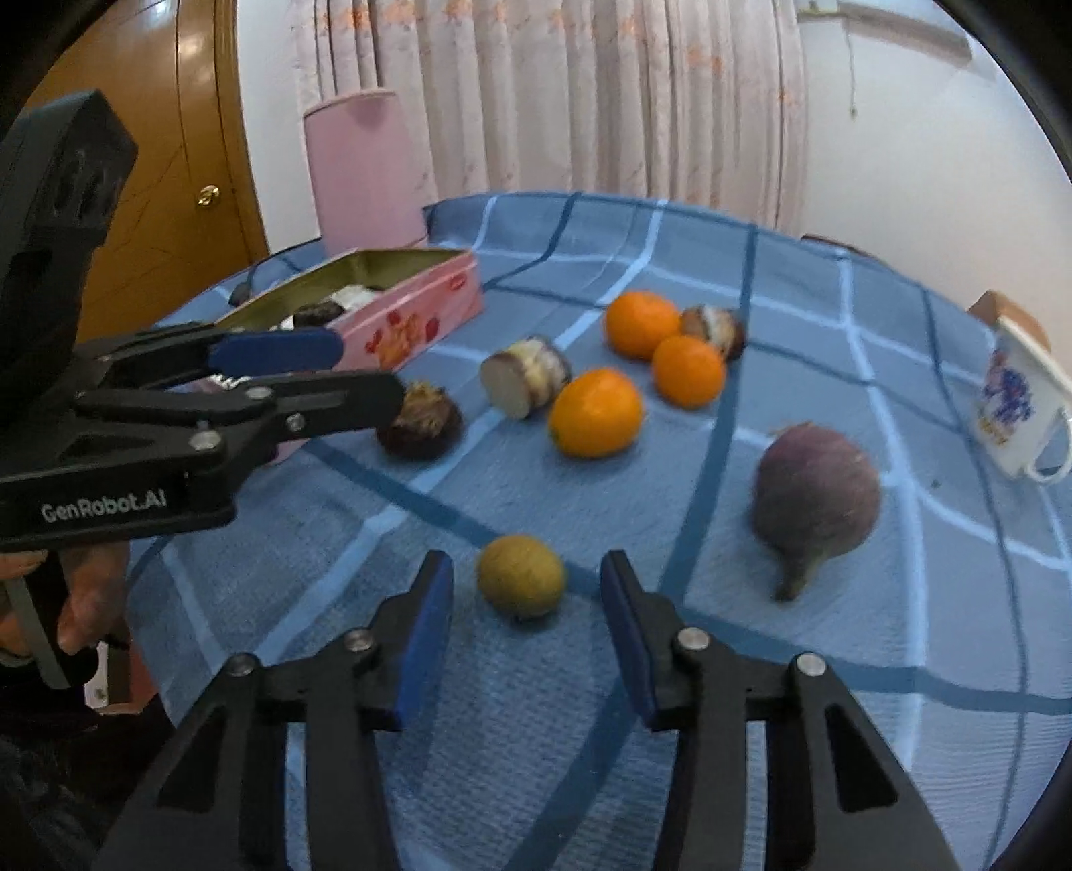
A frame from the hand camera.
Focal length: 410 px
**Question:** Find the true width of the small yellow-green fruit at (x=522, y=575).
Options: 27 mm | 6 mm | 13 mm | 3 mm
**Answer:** 27 mm

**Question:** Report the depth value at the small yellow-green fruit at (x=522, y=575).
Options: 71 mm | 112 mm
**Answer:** 112 mm

